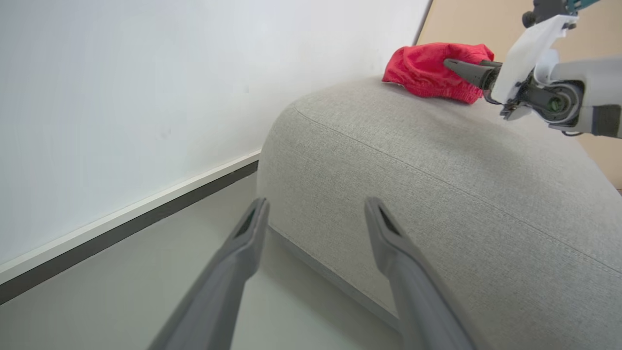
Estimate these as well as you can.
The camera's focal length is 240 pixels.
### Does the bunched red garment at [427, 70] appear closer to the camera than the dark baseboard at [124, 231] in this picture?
Yes.

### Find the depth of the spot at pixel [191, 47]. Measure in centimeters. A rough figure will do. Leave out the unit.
42

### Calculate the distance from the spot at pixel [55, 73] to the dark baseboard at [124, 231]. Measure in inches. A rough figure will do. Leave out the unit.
12

